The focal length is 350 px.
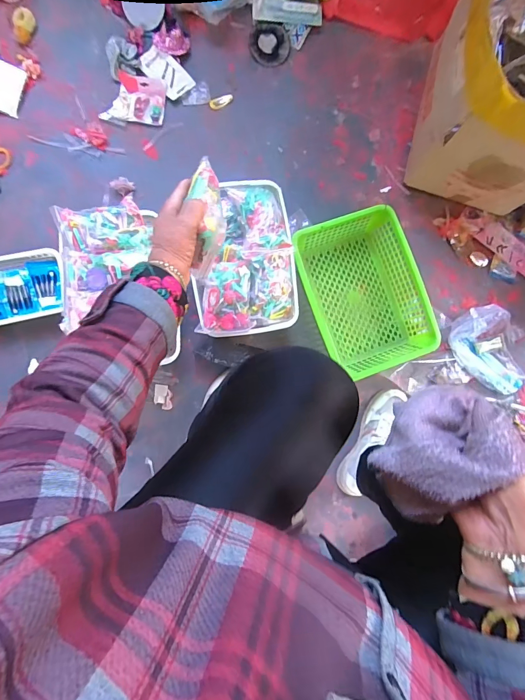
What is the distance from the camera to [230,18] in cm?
81.0

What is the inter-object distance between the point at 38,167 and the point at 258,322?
1.890ft

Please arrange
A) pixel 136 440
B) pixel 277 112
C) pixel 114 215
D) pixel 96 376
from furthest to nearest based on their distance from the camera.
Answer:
pixel 277 112, pixel 136 440, pixel 114 215, pixel 96 376

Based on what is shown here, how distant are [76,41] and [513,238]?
110.2cm

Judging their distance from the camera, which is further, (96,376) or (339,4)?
(339,4)

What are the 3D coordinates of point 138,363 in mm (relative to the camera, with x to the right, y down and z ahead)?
(-126, 14, 354)

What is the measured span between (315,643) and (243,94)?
0.97 m

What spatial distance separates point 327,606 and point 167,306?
30.7 centimetres

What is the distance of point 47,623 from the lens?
12.9 centimetres

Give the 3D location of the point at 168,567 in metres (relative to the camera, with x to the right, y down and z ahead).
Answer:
(-0.052, 0.119, 0.192)

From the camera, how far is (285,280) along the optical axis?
672 mm

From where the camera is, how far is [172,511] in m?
0.24

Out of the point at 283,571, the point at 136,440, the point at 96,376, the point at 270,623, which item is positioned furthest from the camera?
the point at 136,440

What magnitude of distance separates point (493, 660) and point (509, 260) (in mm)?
862

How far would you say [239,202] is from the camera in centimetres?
66.3

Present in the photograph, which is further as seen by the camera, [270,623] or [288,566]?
[288,566]

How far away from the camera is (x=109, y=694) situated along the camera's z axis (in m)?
0.13

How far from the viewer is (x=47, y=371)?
31.2 cm

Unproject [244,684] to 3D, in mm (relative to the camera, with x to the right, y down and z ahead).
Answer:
(-8, 140, 147)

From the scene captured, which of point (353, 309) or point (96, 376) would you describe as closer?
point (96, 376)

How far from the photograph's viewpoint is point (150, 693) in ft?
0.46

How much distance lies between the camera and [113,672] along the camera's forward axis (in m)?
0.14

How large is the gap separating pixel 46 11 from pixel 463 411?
44.65 inches
